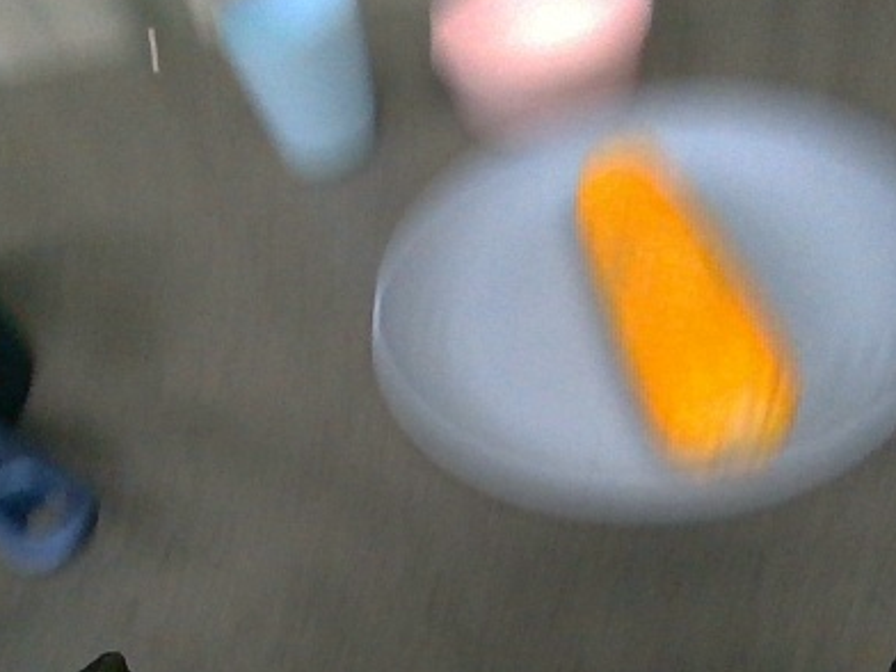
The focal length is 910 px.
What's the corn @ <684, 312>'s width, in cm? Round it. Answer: 5 cm
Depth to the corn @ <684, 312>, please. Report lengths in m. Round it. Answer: 0.31 m
